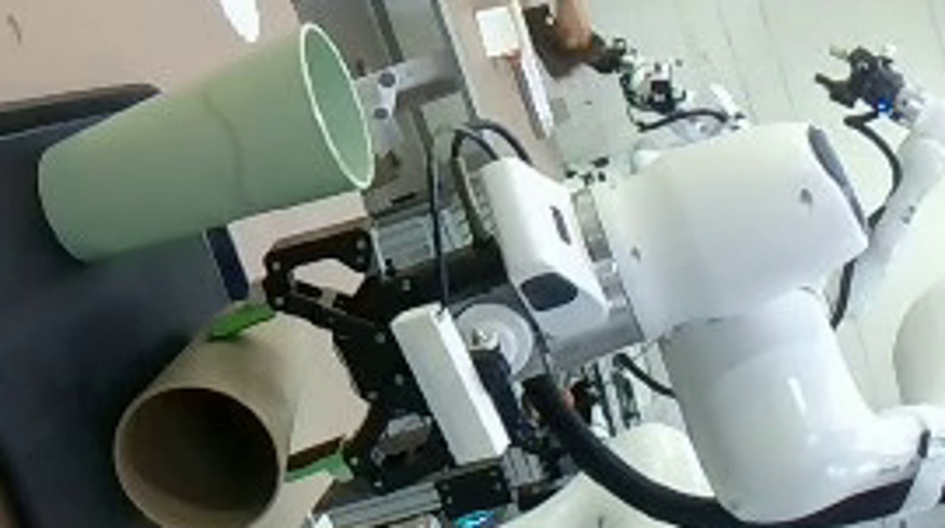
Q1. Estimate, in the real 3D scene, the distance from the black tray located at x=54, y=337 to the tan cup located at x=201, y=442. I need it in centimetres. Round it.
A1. roughly 11 centimetres

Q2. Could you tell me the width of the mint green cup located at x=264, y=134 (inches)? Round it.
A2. Best guess: 3 inches.

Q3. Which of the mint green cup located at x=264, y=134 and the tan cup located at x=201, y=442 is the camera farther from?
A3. The tan cup is farther.

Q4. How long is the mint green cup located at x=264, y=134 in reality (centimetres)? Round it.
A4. I'd guess 17 centimetres.

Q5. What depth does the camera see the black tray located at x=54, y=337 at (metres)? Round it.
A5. Maybe 0.61 metres.

